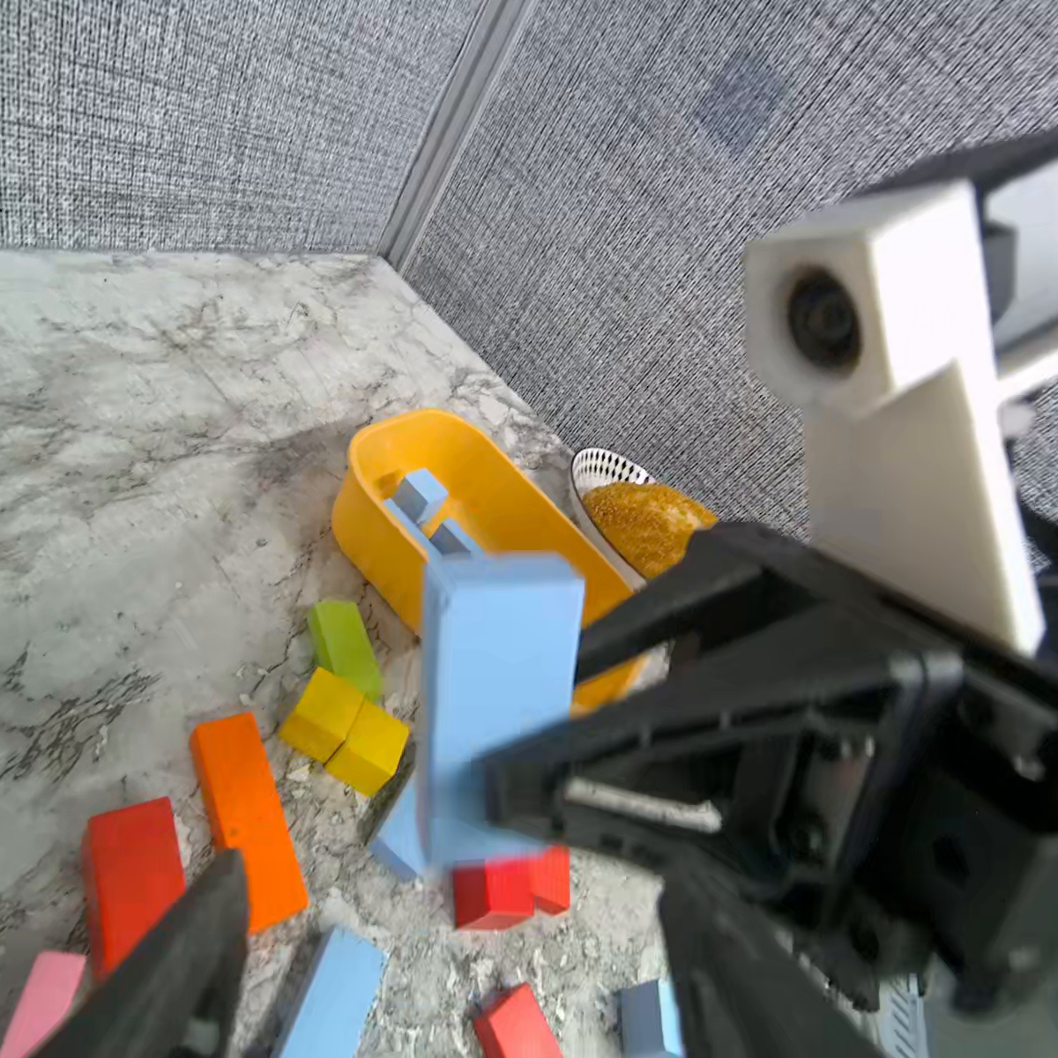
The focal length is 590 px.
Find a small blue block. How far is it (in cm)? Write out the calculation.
Position in the image: (331, 1011)
Opposite edges: (303, 991), (367, 1017)
Apparent span = √((367 - 303)² + (1017 - 991)²) = 69 px
True span ≈ 2.8 cm
Distance from the camera = focal length · true span / apparent span = 590 · 2.8 / 69 = 23.9 cm
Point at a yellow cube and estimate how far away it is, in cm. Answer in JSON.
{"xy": [367, 762], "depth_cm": 29.5}
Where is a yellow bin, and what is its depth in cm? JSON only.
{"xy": [502, 509], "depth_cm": 49.1}
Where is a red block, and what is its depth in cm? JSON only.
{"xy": [131, 853], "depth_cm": 22.0}
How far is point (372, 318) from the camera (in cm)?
64.3
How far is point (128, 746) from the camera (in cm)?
26.7
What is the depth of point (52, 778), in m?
0.244
